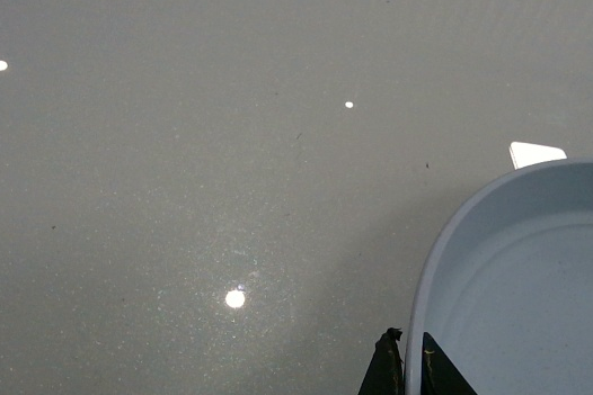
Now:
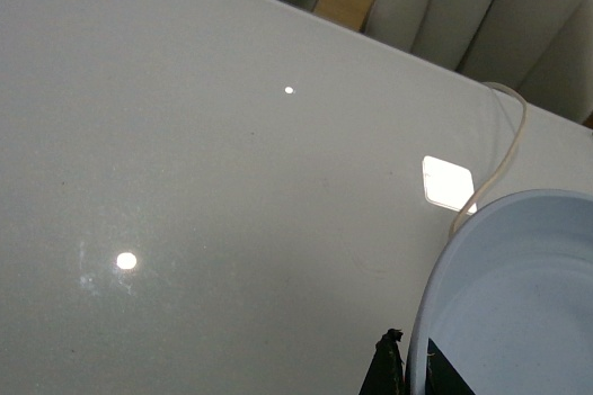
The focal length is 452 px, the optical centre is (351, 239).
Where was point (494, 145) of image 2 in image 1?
out of view
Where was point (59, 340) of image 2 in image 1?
out of view
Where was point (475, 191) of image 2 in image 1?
out of view
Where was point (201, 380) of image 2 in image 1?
out of view
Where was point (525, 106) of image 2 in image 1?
out of view
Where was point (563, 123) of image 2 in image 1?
out of view
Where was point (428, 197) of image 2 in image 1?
out of view
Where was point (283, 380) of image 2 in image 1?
out of view
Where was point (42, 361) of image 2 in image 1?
out of view
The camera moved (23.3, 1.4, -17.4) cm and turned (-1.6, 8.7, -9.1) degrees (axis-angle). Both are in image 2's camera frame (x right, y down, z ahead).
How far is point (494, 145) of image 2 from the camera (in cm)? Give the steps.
Match in image 1: out of view, so can't triangulate
Depth by eye: about 64.4 cm
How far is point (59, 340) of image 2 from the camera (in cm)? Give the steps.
Match in image 1: out of view, so can't triangulate
Depth by eye: about 28.9 cm
